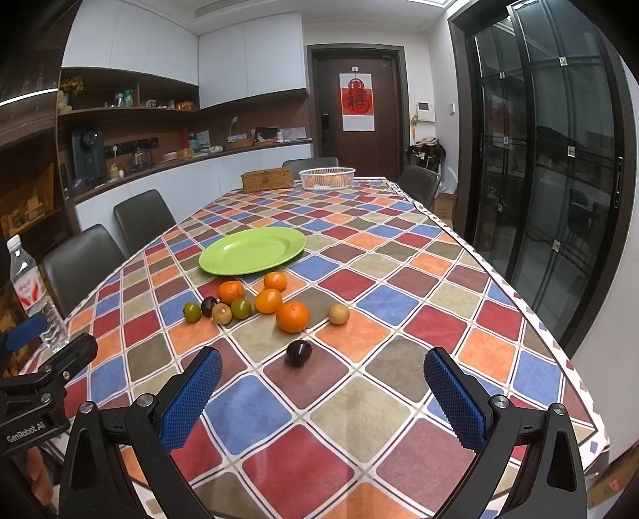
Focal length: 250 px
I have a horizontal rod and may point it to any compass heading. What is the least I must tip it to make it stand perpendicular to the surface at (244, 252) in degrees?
88

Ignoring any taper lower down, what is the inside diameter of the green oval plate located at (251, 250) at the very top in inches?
8

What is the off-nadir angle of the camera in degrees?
63

